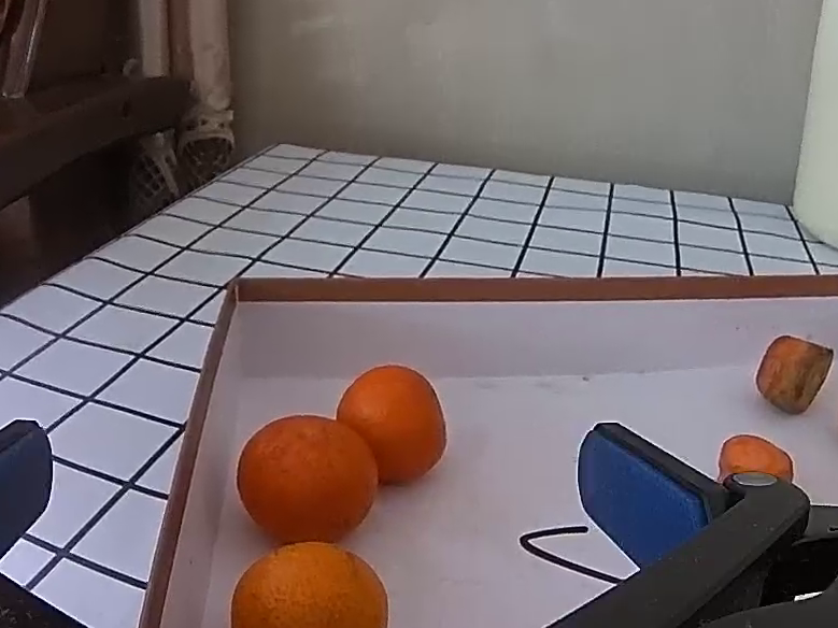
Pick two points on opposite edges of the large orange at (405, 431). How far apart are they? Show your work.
True size ≈ 4.0 cm
Endpoints: (364, 372), (431, 468)
Size in pixels = √((431 - 364)² + (468 - 372)²) = 117 px
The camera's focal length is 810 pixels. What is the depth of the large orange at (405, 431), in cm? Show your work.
Distance = focal length × true size / size in pixels = 810 × 4.0 / 117 = 27.7 cm
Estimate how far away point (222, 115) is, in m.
0.72
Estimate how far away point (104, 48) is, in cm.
64.3
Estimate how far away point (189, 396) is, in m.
0.33
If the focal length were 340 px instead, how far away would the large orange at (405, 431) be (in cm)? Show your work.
Distance = focal length × true size / size in pixels = 340 × 4.0 / 117 = 11.6 cm
